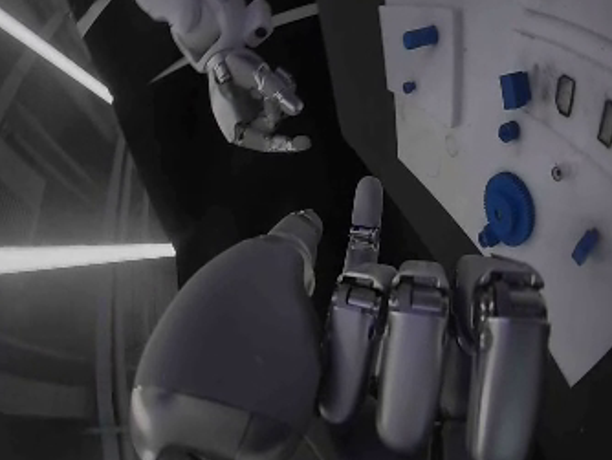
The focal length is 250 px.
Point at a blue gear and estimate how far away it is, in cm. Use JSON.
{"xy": [508, 206], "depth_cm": 18.6}
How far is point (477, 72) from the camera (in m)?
0.189
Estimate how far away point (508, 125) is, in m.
0.166
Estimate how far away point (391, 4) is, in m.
0.277
